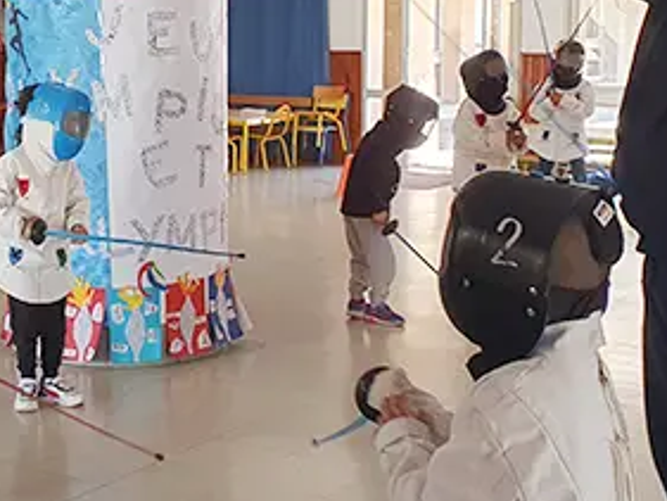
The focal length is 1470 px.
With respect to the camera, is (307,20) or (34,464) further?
(307,20)

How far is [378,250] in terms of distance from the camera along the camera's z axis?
720cm

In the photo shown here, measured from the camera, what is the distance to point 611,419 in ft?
7.08

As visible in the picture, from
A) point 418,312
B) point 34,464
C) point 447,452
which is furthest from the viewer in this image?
point 418,312

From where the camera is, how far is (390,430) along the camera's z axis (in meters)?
2.18

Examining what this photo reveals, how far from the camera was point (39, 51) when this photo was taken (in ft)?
20.5

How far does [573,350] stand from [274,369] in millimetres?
4312

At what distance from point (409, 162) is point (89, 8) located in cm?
862

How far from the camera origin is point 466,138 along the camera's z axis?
26.4ft

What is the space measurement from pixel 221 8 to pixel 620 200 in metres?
4.00

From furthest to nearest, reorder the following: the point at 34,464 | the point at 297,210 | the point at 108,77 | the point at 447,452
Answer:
the point at 297,210 → the point at 108,77 → the point at 34,464 → the point at 447,452

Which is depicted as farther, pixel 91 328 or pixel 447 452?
pixel 91 328

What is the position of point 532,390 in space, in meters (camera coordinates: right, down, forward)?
(0.27, 0.19, 2.02)

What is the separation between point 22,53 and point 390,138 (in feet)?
6.08

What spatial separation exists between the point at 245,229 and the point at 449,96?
7516 millimetres

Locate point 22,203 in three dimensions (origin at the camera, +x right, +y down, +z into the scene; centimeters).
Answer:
(-112, -17, 522)

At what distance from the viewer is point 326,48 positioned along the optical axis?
48.4ft

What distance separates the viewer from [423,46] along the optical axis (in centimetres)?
1633

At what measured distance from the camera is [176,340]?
20.9 ft

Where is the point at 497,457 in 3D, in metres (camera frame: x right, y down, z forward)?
(0.22, 0.27, 2.00)

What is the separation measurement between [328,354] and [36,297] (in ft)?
5.38

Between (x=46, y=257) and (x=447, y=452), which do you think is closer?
(x=447, y=452)

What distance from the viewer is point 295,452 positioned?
5191 millimetres
